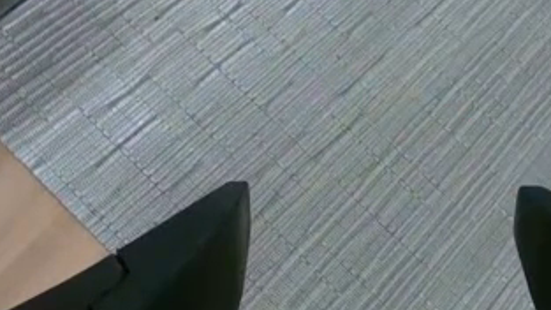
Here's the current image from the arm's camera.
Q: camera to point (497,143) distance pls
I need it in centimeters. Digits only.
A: 28.0
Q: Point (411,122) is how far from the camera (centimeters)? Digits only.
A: 28.0
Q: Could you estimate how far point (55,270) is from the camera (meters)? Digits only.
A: 0.255
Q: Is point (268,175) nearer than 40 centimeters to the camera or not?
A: yes
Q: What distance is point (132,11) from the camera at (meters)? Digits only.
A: 0.286
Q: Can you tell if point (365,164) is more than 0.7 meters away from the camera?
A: no
